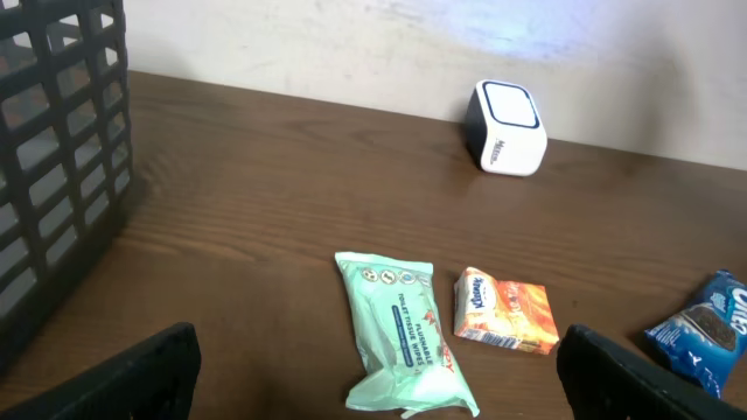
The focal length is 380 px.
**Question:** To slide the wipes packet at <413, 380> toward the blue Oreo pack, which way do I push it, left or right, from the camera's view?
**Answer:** right

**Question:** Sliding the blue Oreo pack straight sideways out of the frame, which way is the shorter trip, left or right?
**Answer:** right

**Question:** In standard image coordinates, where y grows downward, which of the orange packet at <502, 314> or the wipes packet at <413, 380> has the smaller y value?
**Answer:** the orange packet

